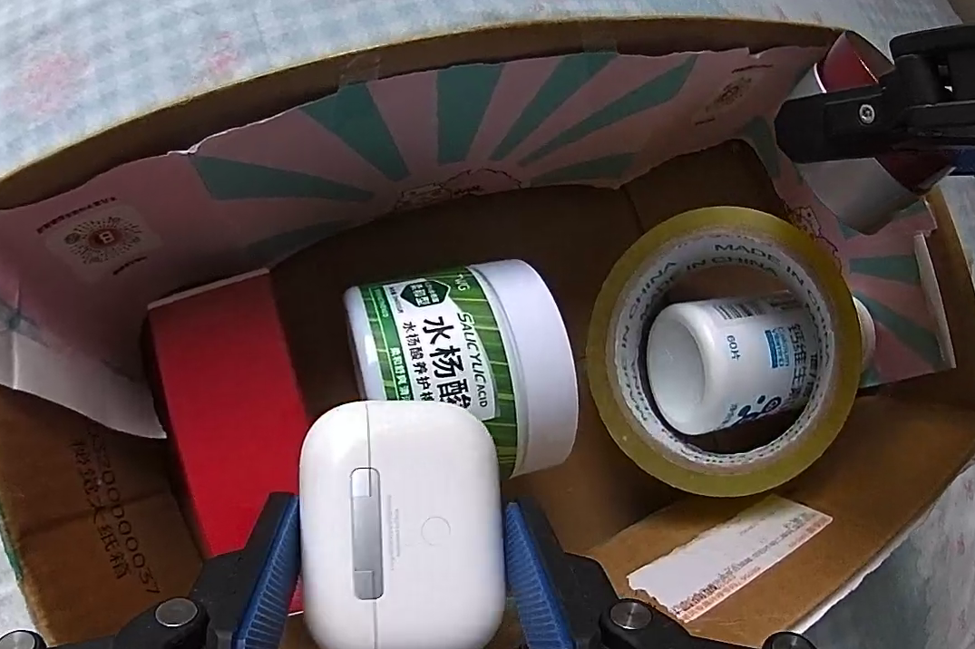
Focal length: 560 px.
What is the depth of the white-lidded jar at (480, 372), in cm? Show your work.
Physical size ≈ 5.7 cm
Opposite edges: (364, 393), (573, 356)
Apparent size = √((573 - 364)² + (393 - 356)²) = 212 px
Depth = focal length · physical size / apparent size = 560 · 5.7 / 212 = 15.1 cm
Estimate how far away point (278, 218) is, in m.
0.17
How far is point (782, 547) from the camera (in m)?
0.14
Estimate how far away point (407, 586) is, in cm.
10.2
